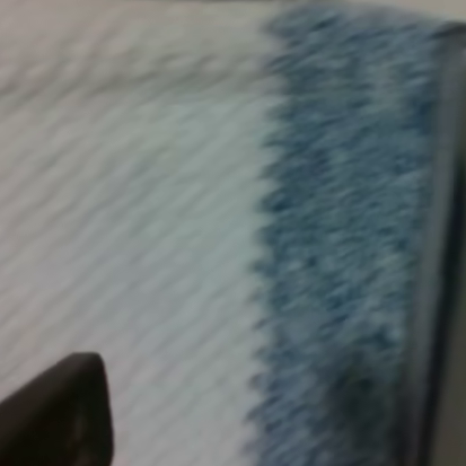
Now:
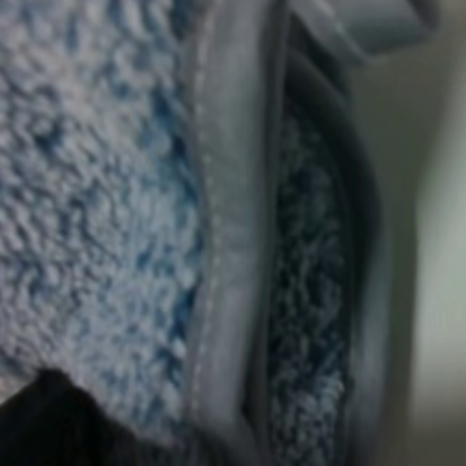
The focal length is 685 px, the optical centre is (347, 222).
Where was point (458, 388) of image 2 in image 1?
out of view
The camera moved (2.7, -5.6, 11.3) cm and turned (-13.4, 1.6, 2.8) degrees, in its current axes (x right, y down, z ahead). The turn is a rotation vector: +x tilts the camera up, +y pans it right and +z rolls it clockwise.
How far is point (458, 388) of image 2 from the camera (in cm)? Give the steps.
Match in image 1: out of view, so can't triangulate
Depth ≈ 11.0 cm
